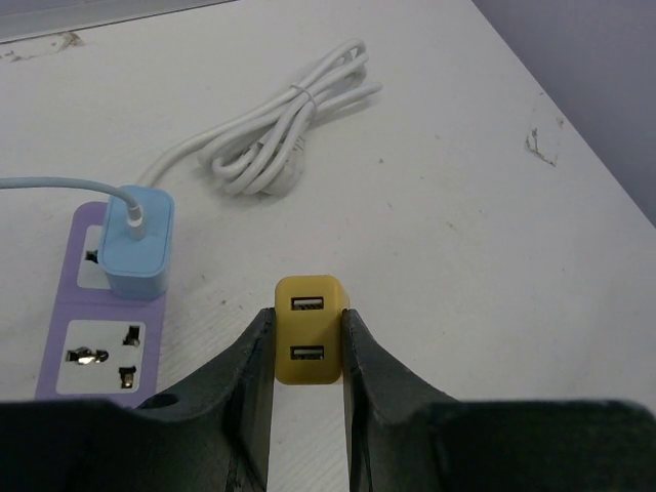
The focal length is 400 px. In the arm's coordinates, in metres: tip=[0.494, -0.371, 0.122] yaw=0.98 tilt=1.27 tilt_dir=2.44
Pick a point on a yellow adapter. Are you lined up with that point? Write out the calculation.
Yellow adapter: pixel (311, 302)
Spot straight below the gripper: (312, 315)
Offset right in the picture ≈ -0.001 m
Offset up in the picture ≈ 0.004 m
Picture right, in the arm's axes = (cos(yaw), sin(yaw)) = (cos(0.98), sin(0.98)) = (0.557, 0.830)
Picture up, in the arm's axes = (-sin(yaw), cos(yaw)) = (-0.830, 0.557)
Move = offset right * picture right + offset up * picture up = -0.001 * (0.557, 0.830) + 0.004 * (-0.830, 0.557) = (-0.004, 0.001) m
New position = tip + move = (0.494, -0.371) + (-0.004, 0.001) = (0.490, -0.370) m
Length of the move = sqrt((-0.004)^2 + 0.001^2) = 0.004 m
Lined up (within 0.02 m)? 0.004 < 0.02, so yes
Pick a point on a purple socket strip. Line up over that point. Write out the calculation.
Purple socket strip: pixel (76, 302)
Spot straight below the gripper: (312, 315)
Offset right in the picture ≈ -0.094 m
Offset up in the picture ≈ 0.015 m
Picture right, in the arm's axes = (cos(yaw), sin(yaw)) = (cos(0.98), sin(0.98)) = (0.557, 0.830)
Picture up, in the arm's axes = (-sin(yaw), cos(yaw)) = (-0.830, 0.557)
Move = offset right * picture right + offset up * picture up = -0.094 * (0.557, 0.830) + 0.015 * (-0.830, 0.557) = (-0.065, -0.070) m
New position = tip + move = (0.494, -0.371) + (-0.065, -0.070) = (0.429, -0.441) m
Length of the move = sqrt((-0.065)^2 + (-0.070)^2) = 0.096 m
Lined up to begin with (within 0.02 m)? 0.096 >= 0.02, so no
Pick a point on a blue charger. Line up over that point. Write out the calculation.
Blue charger: pixel (135, 265)
Spot straight below the gripper: (312, 315)
Offset right in the picture ≈ -0.067 m
Offset up in the picture ≈ 0.024 m
Picture right, in the arm's axes = (cos(yaw), sin(yaw)) = (cos(0.98), sin(0.98)) = (0.557, 0.830)
Picture up, in the arm's axes = (-sin(yaw), cos(yaw)) = (-0.830, 0.557)
Move = offset right * picture right + offset up * picture up = -0.067 * (0.557, 0.830) + 0.024 * (-0.830, 0.557) = (-0.057, -0.042) m
New position = tip + move = (0.494, -0.371) + (-0.057, -0.042) = (0.437, -0.413) m
Length of the move = sqrt((-0.057)^2 + (-0.042)^2) = 0.071 m
Lined up to begin with (within 0.02 m)? 0.071 >= 0.02, so no
